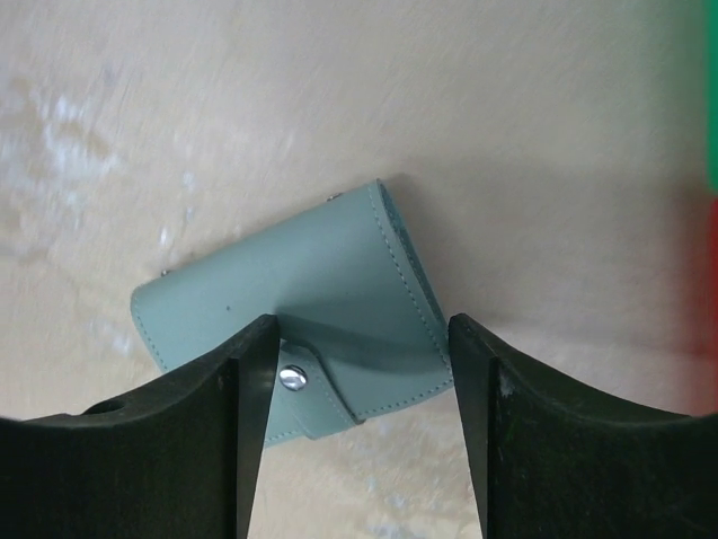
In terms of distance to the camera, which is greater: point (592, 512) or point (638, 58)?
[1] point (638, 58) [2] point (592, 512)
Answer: [1]
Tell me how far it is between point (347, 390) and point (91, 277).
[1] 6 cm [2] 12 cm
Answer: [2]
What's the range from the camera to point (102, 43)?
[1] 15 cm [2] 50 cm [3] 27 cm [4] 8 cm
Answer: [1]
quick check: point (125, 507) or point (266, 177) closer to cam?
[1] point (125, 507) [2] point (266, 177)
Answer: [1]
